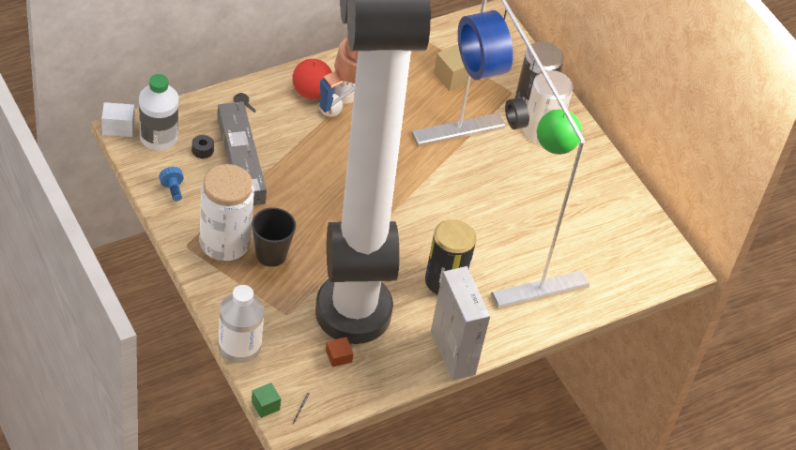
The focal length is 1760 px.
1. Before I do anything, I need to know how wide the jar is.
8 cm
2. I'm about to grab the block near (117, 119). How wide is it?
5 cm
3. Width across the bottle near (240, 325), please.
6 cm
